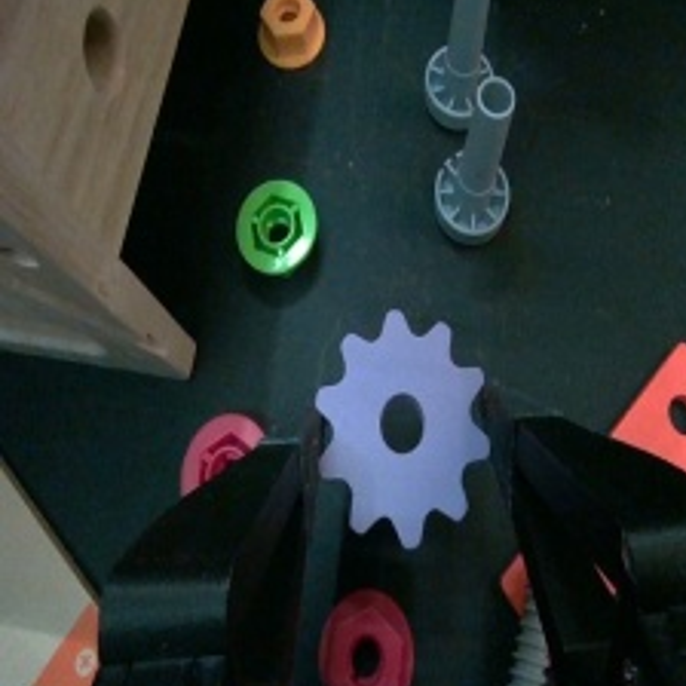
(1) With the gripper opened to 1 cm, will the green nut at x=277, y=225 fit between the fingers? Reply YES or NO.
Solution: NO
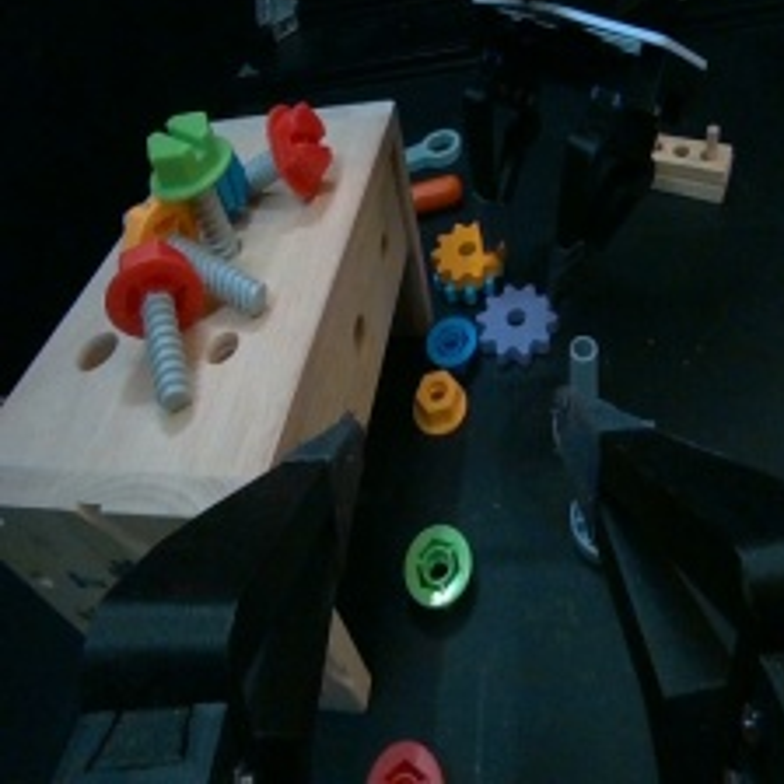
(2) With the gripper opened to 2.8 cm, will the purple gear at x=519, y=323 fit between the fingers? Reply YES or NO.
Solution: NO
